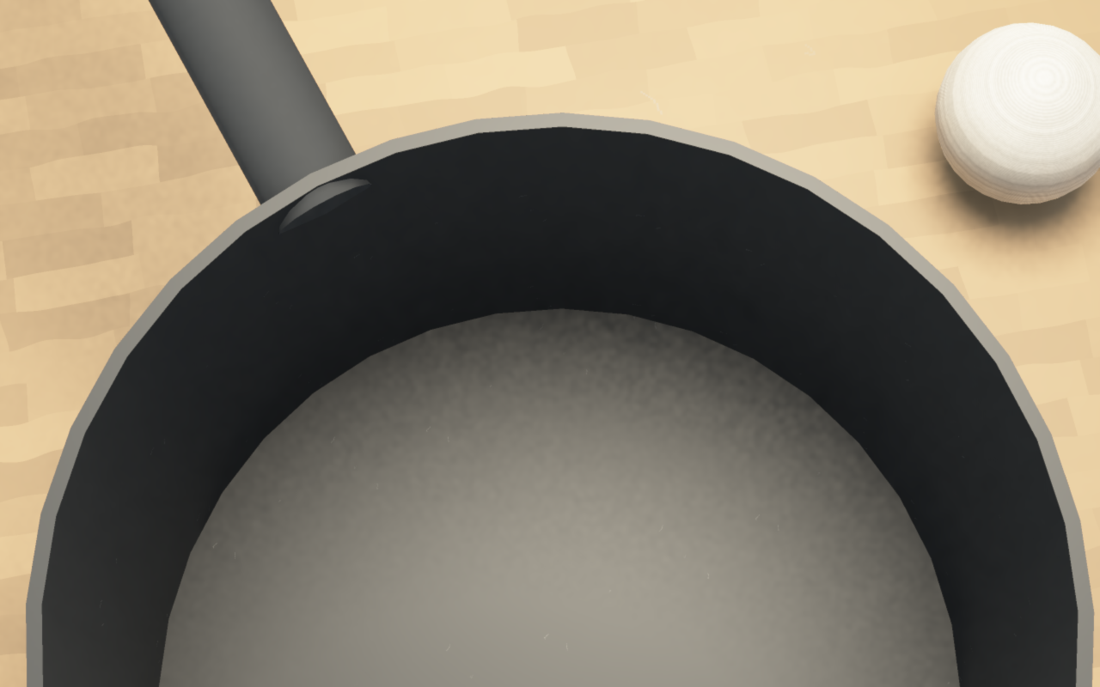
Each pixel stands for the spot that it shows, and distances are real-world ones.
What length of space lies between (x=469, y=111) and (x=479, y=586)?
4.87 inches

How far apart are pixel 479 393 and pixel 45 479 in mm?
107

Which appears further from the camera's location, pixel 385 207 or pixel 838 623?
pixel 838 623

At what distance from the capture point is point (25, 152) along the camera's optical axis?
57.1 cm

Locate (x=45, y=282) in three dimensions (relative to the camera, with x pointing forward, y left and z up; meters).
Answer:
(0.561, 0.126, 0.015)

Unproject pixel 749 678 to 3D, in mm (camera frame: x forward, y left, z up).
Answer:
(528, -47, -79)

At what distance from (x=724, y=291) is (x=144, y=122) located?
160 millimetres

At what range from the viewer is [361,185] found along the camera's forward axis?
1.479 ft

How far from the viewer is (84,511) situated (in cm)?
44.4

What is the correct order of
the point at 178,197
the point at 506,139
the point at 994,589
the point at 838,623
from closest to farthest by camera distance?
the point at 506,139 → the point at 994,589 → the point at 838,623 → the point at 178,197

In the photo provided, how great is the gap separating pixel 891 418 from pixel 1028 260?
7.6 cm

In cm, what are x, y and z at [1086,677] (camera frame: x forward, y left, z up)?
(41.7, -9.9, -6.2)

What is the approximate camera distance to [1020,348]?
555 millimetres

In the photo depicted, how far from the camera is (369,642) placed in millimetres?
531

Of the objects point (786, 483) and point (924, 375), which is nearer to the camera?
point (924, 375)

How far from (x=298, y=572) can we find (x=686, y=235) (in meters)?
0.126

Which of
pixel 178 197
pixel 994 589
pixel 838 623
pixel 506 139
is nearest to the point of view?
pixel 506 139

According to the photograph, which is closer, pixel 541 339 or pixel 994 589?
pixel 994 589

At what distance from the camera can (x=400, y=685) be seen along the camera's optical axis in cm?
52.8

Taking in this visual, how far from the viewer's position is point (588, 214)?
49.2 cm

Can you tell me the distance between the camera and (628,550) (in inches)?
21.13

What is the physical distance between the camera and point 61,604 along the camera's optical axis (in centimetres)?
43.5

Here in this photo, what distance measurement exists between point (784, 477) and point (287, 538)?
0.394 ft
